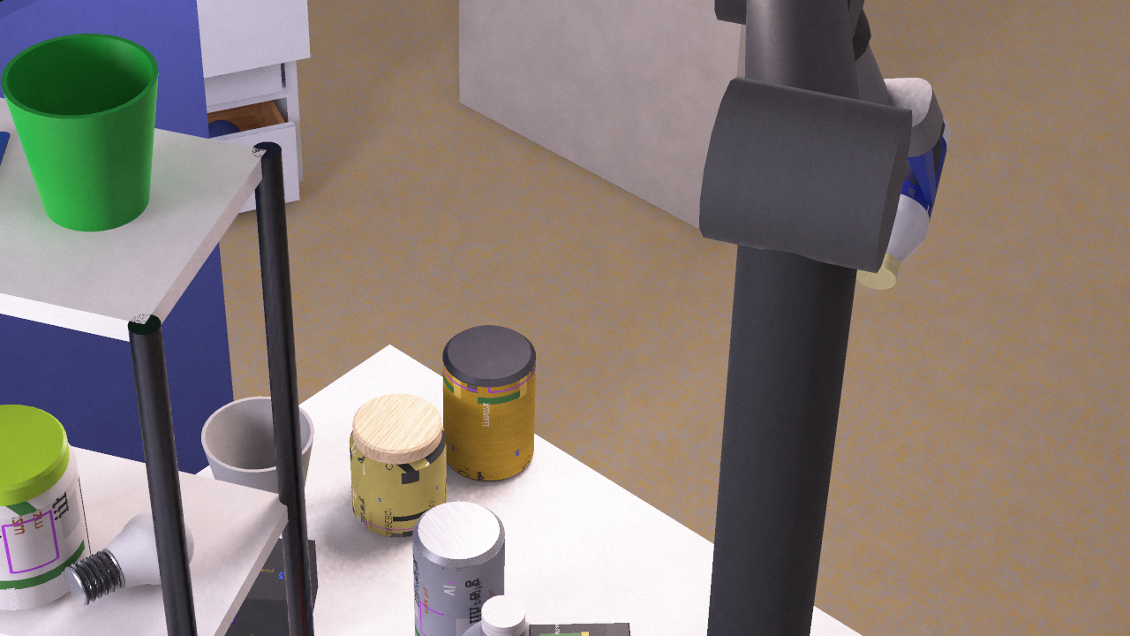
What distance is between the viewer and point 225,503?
136.7 cm

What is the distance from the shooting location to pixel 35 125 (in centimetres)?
109.5

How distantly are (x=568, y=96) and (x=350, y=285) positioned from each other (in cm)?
45.7

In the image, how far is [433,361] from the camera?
3009 millimetres

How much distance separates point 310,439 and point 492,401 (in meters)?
0.144

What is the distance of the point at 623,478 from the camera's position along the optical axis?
2.841 m

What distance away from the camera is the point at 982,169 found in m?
3.394

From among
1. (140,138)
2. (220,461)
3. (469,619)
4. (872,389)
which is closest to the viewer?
(140,138)

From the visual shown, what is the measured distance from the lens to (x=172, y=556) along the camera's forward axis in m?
1.180

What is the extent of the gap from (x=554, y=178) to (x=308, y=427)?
165.6 centimetres

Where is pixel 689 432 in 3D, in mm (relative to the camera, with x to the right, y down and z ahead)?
(165, 151, 2912)

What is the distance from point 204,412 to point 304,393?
0.803m

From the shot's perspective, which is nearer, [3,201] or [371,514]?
[3,201]

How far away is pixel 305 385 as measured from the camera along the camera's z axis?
2.965 m

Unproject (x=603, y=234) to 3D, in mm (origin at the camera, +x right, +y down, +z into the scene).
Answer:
(56, -123, 3241)

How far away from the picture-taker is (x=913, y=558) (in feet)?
8.999

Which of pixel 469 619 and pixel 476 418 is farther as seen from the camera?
pixel 476 418

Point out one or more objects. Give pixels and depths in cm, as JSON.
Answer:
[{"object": "jar", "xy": [396, 463], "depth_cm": 168.1}, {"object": "can", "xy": [489, 402], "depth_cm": 172.7}]
